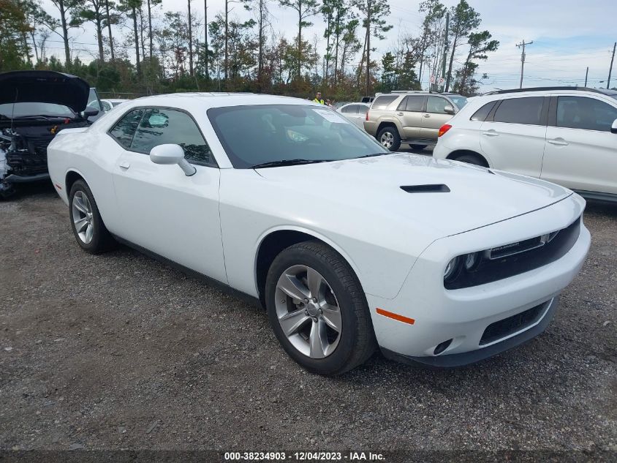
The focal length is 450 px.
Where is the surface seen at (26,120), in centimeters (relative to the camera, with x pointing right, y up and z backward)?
(-463, 183, -747)

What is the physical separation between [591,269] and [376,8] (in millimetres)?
45077

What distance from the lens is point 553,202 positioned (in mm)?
2589

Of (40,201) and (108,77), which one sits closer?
(40,201)

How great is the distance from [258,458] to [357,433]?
48 cm

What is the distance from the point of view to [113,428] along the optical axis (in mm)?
2226

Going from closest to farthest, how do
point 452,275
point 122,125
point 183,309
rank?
1. point 452,275
2. point 183,309
3. point 122,125

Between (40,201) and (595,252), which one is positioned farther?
(40,201)

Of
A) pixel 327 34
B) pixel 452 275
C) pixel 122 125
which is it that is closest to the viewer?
pixel 452 275

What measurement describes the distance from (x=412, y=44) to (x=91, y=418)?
50.9 m

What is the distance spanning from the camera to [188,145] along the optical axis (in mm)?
3282

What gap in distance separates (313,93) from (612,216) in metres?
39.2

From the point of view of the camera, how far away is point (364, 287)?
2211mm

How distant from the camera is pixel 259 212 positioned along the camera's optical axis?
263 centimetres

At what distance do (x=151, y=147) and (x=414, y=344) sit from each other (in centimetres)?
257

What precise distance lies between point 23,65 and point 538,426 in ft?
128

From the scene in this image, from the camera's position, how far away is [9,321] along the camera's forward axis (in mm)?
3311

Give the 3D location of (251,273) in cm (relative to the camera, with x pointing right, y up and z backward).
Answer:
(-35, -26, -281)

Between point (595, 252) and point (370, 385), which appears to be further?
point (595, 252)

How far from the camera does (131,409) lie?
7.75 feet

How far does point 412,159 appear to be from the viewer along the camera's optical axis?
135 inches

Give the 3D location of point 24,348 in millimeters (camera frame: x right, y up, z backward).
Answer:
(-1844, -759, -2952)

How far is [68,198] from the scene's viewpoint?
187 inches
